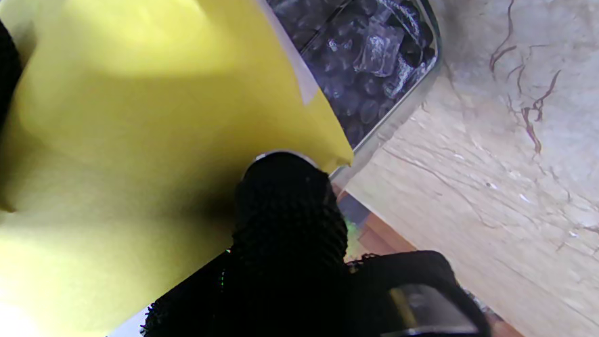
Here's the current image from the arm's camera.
how about the spot at (555, 55), is it farther than 0.08 m from the camera
yep
What depth does the camera see the spot at (153, 31) at?
0.069 m
How far back from the lens is the spot at (481, 159)?
0.232 m
camera distance: the spot at (478, 172) less than the spot at (29, 107)?
nope
depth check: the spot at (160, 131) beyond the spot at (469, 137)?
nope
Distance, the spot at (478, 172) to the spot at (469, 137)?
0.032 m
